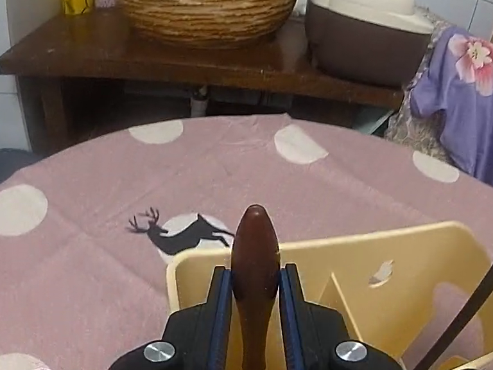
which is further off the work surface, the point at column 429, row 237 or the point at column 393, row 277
point at column 429, row 237
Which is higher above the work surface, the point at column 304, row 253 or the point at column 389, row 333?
point at column 304, row 253
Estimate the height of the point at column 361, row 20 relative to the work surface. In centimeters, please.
12.0
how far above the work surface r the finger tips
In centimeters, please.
15.9
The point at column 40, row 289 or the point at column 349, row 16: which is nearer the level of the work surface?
point at column 40, row 289
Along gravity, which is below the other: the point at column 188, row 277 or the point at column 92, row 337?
point at column 92, row 337
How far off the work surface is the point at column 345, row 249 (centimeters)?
14.7
